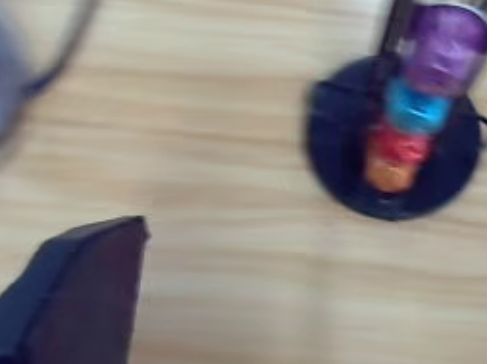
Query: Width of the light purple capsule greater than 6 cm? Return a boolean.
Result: False
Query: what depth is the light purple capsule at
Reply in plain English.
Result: As far as I can tell, the light purple capsule is 21.3 cm from the camera.
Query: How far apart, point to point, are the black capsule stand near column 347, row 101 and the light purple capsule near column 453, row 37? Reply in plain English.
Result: Straight-line distance, the black capsule stand near column 347, row 101 to the light purple capsule near column 453, row 37: 13.7 cm.
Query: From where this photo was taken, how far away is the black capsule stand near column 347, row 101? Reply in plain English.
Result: Looking through the camera, the black capsule stand near column 347, row 101 is about 34.5 cm away.
